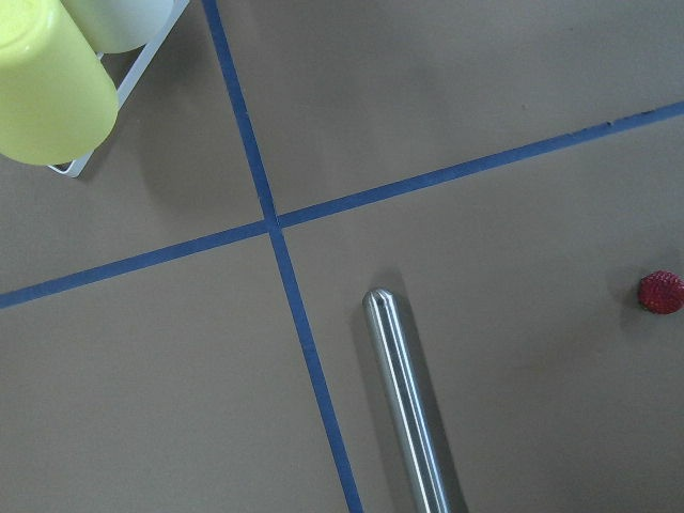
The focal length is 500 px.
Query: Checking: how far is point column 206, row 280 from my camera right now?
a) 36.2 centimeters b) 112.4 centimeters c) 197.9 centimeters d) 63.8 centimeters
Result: a
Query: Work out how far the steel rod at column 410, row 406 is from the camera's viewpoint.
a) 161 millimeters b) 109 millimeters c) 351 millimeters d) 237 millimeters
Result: c
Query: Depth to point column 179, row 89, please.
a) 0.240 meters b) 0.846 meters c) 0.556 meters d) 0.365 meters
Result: d
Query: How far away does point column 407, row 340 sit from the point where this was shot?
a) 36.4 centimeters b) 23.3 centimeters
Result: a
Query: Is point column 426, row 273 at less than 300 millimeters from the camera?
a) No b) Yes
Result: a
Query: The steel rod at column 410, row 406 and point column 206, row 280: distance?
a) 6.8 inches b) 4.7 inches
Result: a
